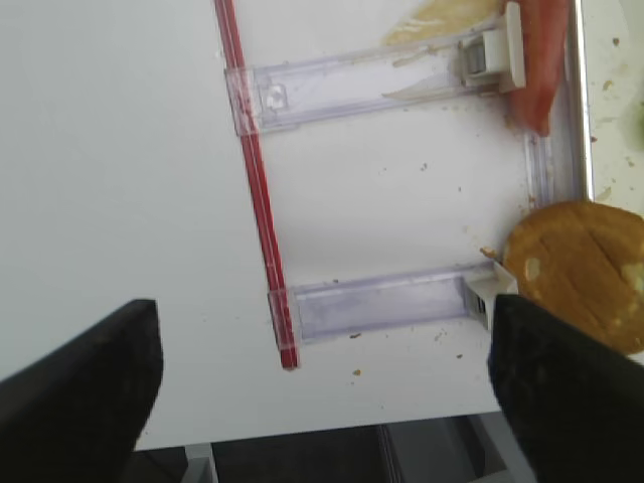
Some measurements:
Seen from the camera, the surface at (524,42) lies at a depth of 23.2 centimeters.
The camera's distance to the surface at (18,125) comes out to 30.3 centimeters.
The vector from the surface at (29,293) to the surface at (525,255) has a length of 31.0 centimeters.
